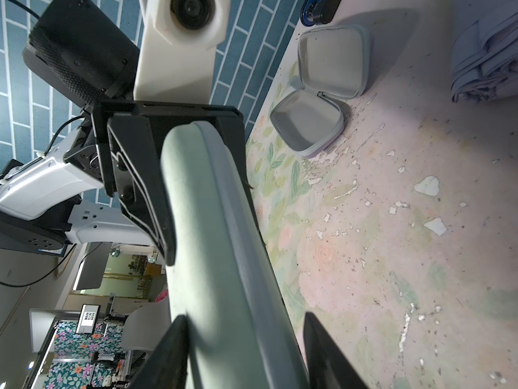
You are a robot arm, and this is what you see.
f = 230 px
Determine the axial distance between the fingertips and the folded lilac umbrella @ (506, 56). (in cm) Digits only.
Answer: 12
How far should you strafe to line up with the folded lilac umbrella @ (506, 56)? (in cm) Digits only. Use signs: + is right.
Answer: 18
